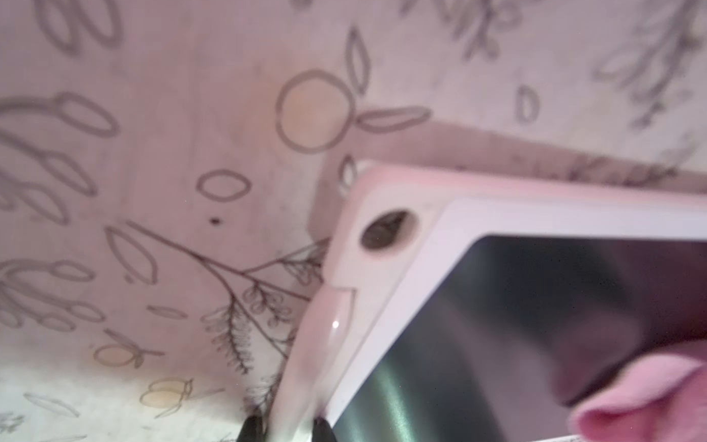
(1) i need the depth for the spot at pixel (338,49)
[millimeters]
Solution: It's roughly 36 mm from the lens.
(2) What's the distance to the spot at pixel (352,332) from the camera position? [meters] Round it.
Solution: Looks like 0.07 m.
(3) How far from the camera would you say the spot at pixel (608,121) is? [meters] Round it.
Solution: 0.05 m.
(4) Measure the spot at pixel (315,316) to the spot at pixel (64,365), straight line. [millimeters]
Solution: They're about 47 mm apart.
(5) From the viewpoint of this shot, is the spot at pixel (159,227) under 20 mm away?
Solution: No.
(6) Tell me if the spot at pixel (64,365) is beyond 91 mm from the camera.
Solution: No.
